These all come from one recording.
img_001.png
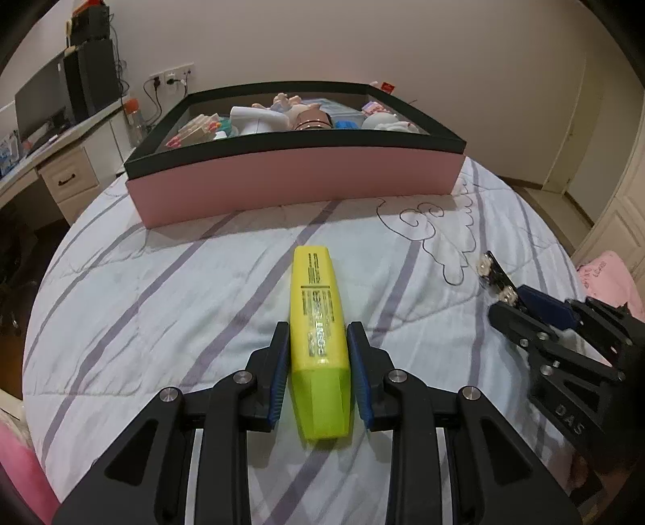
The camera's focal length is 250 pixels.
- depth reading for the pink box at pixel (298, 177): 17 cm.
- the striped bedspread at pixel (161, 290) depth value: 13 cm.
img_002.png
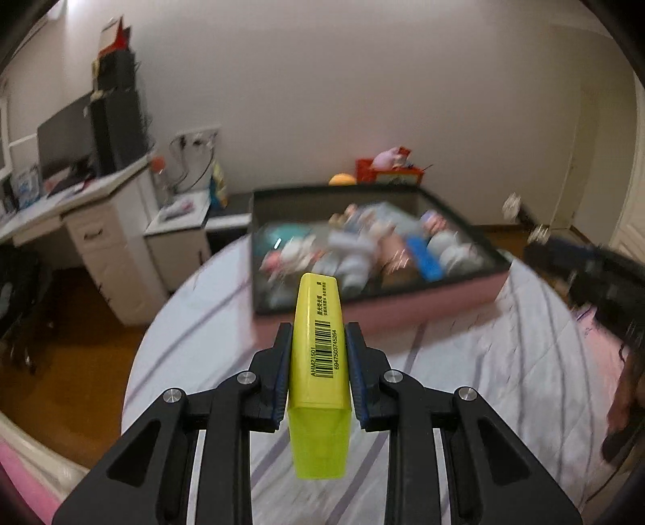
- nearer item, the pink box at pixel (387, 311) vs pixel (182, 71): The pink box at pixel (387, 311).
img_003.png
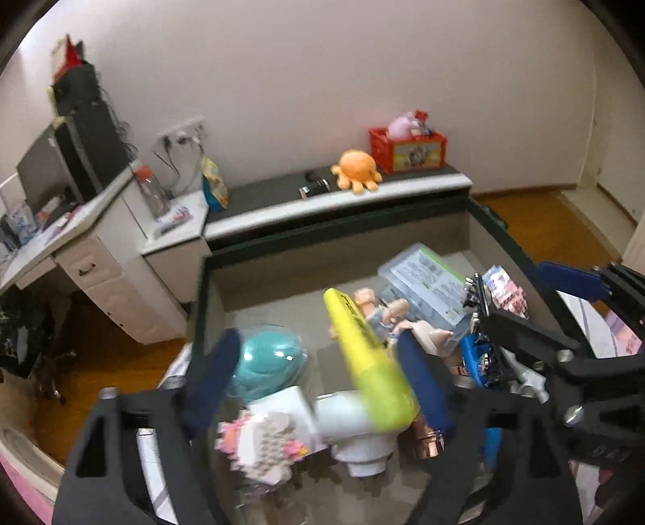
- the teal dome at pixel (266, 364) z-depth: 16 cm.
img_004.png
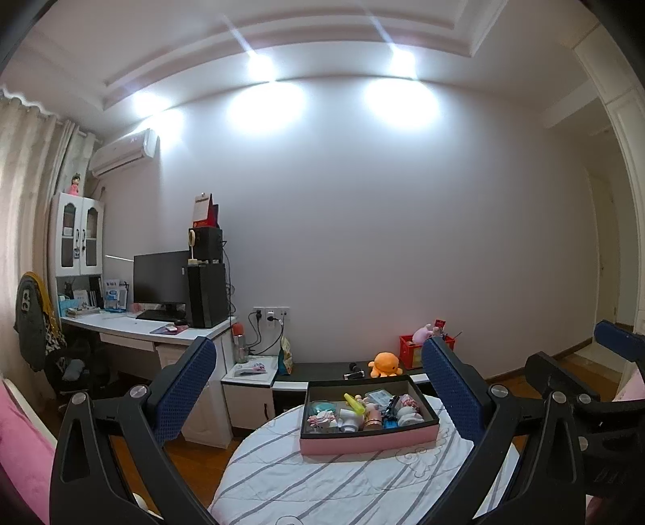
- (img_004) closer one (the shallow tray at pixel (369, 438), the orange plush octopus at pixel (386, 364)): The shallow tray.
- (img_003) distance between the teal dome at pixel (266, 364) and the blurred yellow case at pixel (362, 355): 7 cm.
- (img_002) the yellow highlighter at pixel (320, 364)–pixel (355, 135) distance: 137 cm.
